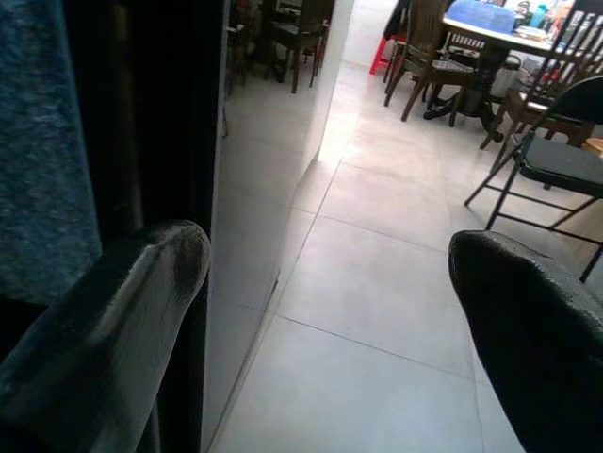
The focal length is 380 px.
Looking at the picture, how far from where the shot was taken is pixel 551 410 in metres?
0.07

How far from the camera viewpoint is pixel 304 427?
2.748 ft

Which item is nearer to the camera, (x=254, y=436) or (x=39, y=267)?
(x=39, y=267)

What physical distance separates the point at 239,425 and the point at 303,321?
331mm

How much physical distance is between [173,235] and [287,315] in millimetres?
1027

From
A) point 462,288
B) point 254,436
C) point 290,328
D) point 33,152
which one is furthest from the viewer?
point 290,328

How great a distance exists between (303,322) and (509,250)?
102.4cm

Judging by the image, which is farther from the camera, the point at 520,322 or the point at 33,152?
the point at 33,152

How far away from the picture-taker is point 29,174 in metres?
0.23

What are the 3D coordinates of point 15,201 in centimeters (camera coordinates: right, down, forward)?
(-18.1, -1.4, 24.4)

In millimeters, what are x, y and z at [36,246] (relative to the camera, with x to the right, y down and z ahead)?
(-184, 17, 268)

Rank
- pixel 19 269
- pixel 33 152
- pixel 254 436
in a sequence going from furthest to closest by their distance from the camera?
pixel 254 436
pixel 19 269
pixel 33 152

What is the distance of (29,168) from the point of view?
230 millimetres

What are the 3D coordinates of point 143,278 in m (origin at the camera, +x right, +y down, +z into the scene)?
(-0.028, 0.010, 0.068)

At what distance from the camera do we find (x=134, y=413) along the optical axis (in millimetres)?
68

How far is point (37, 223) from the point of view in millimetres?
255

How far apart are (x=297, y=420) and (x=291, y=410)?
26mm

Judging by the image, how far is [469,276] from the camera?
3.70 inches

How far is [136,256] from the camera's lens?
0.07 m

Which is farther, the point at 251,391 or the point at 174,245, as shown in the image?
the point at 251,391

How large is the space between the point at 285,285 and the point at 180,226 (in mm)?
1096

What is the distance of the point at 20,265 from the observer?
0.28 m
